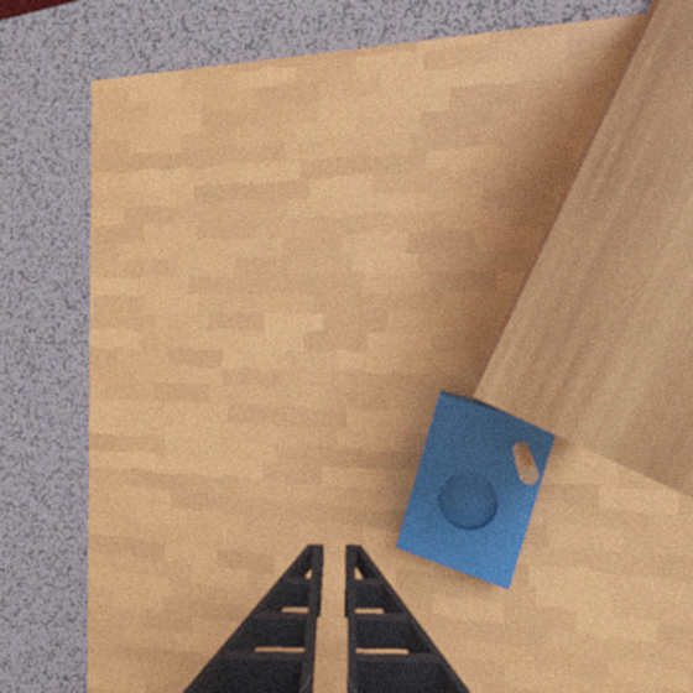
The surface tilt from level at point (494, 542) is 0°.
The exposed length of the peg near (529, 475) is 4 centimeters.
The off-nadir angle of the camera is 14°.
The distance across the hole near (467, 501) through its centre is 2 centimeters.
